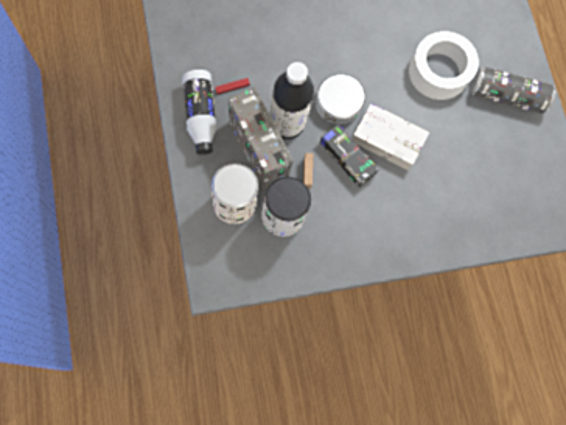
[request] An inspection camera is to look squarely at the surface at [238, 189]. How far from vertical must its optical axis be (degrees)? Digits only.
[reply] 0
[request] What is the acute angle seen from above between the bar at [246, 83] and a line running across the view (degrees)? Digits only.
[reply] 18
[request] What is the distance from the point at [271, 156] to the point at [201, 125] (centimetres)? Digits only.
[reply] 14.8
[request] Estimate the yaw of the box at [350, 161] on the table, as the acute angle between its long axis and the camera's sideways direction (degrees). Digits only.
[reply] 51
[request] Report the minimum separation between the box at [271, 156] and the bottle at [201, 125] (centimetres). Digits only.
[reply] 2.4
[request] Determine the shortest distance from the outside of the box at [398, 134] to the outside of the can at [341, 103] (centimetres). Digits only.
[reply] 1.1
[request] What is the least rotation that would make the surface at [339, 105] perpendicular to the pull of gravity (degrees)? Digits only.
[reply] 0
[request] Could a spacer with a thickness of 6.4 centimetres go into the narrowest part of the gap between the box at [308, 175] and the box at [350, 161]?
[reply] no
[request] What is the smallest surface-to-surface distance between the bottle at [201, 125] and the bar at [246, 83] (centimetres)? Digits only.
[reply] 1.0
